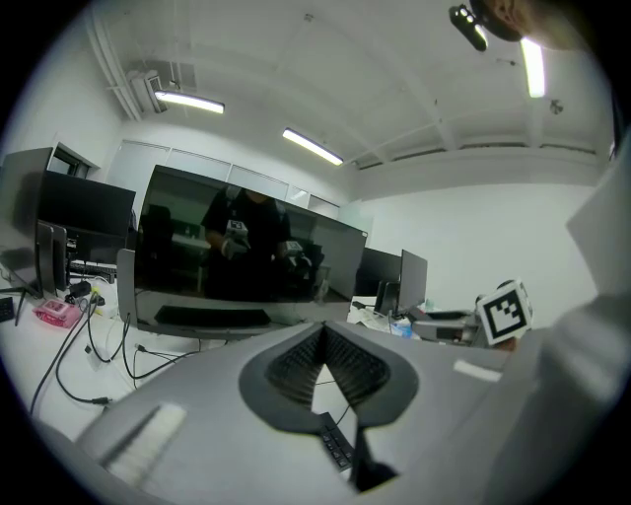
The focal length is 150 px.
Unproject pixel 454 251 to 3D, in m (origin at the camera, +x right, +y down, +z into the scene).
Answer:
(2.025, 0.003, 1.755)

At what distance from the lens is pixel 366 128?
230.8 centimetres

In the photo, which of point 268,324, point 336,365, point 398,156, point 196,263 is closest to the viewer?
point 336,365

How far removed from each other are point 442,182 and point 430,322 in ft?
9.813

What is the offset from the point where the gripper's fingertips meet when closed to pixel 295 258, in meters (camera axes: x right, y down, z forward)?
(-0.066, -0.033, 0.266)

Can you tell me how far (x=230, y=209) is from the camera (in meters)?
0.280

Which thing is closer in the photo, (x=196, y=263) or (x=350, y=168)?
(x=196, y=263)

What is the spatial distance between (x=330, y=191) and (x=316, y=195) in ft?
1.364

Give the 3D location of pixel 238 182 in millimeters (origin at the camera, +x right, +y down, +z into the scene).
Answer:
(-1455, -1238, 2375)

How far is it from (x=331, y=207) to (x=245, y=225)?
3.514m

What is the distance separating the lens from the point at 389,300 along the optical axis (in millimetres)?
930

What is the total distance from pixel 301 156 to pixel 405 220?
253.2 centimetres

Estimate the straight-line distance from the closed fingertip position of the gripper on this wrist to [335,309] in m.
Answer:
0.402

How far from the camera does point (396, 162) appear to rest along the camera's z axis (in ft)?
9.141

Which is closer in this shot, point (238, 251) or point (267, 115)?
point (238, 251)

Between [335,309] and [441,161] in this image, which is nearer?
[335,309]

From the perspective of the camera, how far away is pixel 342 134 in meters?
2.619

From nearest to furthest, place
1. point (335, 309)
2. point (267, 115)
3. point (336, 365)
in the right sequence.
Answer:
point (336, 365) → point (335, 309) → point (267, 115)

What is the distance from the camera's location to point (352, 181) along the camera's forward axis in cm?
375.4

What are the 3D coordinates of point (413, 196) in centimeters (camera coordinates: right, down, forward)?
(180.9, -102.6, 243.9)

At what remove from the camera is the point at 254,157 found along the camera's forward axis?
243.0 cm

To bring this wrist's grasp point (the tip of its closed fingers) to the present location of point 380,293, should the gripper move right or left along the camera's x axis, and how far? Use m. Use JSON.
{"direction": "right", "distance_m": 0.401}

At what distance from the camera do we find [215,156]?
2.064 m

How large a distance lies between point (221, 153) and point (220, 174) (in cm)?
40.0

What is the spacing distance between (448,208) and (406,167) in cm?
134.1

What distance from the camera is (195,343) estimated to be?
31.7cm

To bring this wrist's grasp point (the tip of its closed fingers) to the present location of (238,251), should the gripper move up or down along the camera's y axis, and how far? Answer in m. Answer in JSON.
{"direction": "up", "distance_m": 0.053}
